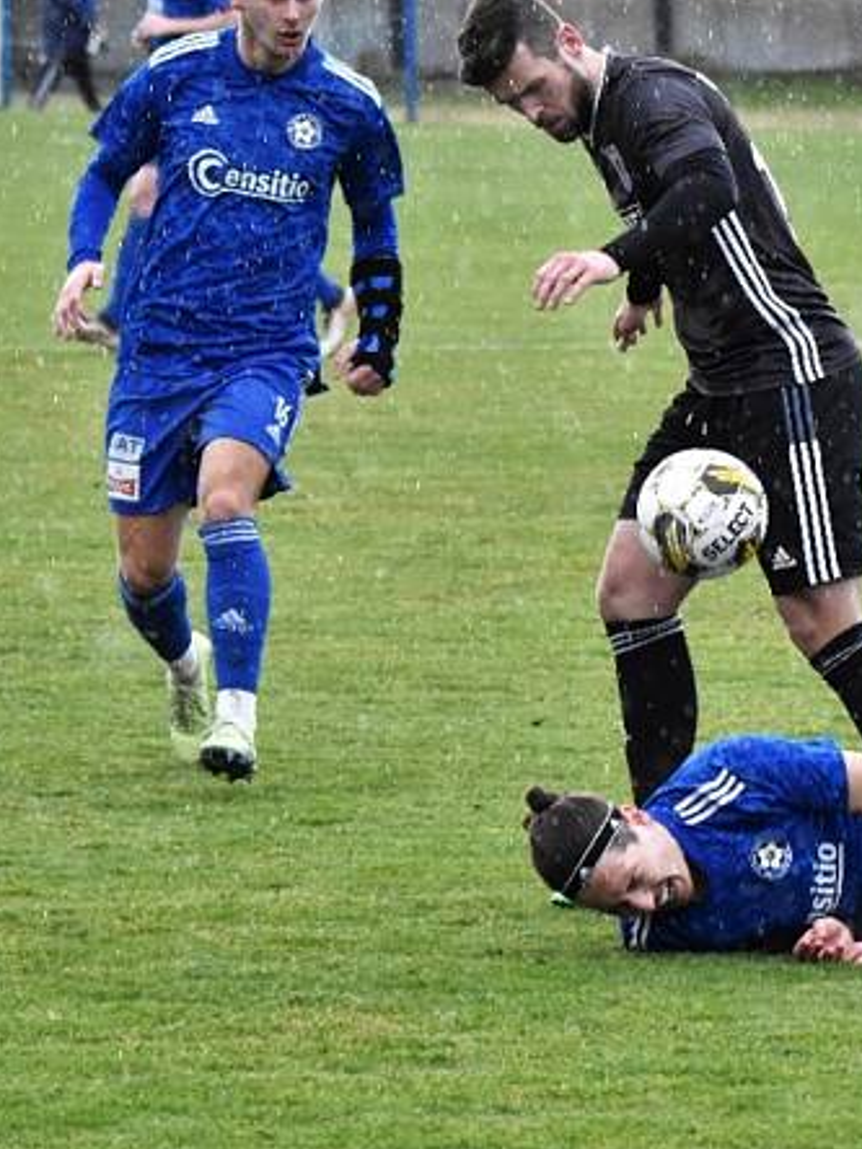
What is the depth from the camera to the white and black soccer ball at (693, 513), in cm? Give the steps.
Edge pixels: (635, 513), (768, 513)
Physical size parallel to the image plane ≈ 27.5 cm
Size in pixels = 768 - 635 = 133 px
Focal length ≈ 6900 px
Depth = focal length * physical size / size in pixels = 6900 * 27.5 / 133 = 1426.7 cm
